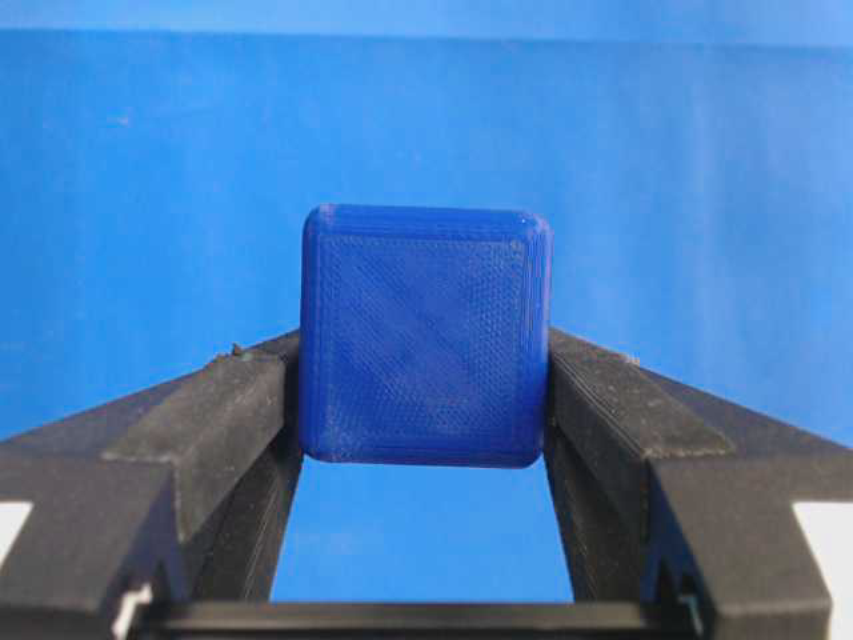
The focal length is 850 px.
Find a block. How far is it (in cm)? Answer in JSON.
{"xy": [424, 320], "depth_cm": 13.1}
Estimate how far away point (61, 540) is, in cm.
9.0
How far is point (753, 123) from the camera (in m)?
0.393
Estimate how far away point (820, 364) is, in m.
0.390
